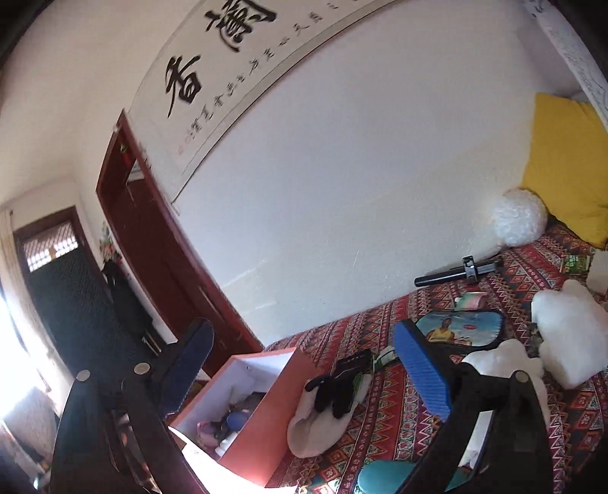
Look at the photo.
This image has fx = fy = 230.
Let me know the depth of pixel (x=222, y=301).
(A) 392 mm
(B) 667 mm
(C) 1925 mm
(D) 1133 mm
(D) 1133 mm
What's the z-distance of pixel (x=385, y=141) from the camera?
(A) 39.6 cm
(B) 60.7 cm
(B) 60.7 cm
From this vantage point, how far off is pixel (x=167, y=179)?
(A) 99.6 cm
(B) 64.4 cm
(A) 99.6 cm
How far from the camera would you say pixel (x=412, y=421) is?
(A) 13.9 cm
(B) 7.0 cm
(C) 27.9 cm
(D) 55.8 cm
(C) 27.9 cm
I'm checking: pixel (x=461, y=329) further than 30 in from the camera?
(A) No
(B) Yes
(A) No
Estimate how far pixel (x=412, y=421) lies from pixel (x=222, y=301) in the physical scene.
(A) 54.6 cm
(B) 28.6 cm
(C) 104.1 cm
(C) 104.1 cm
